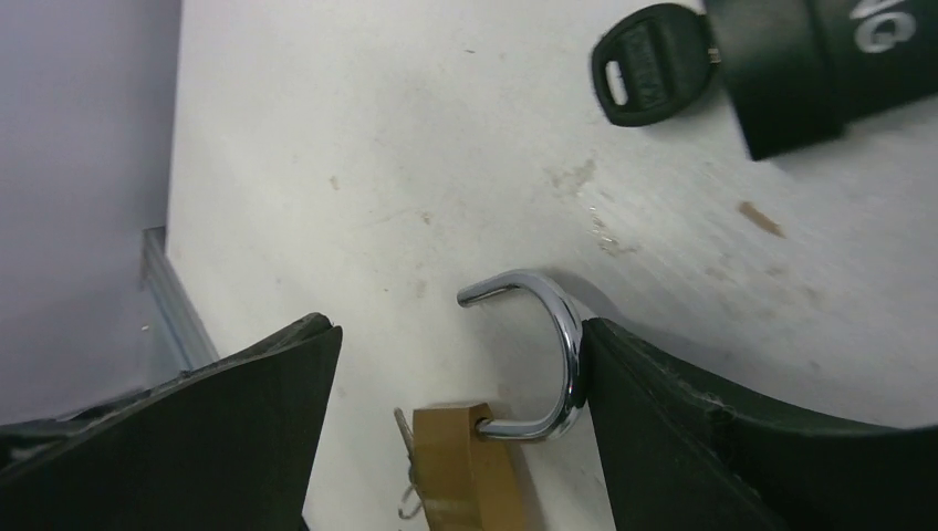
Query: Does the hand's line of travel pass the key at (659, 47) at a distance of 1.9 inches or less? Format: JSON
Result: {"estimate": false}
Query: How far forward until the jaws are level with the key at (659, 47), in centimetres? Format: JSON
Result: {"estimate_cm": 2.7}
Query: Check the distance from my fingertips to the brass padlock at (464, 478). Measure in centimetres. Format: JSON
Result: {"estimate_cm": 6.5}
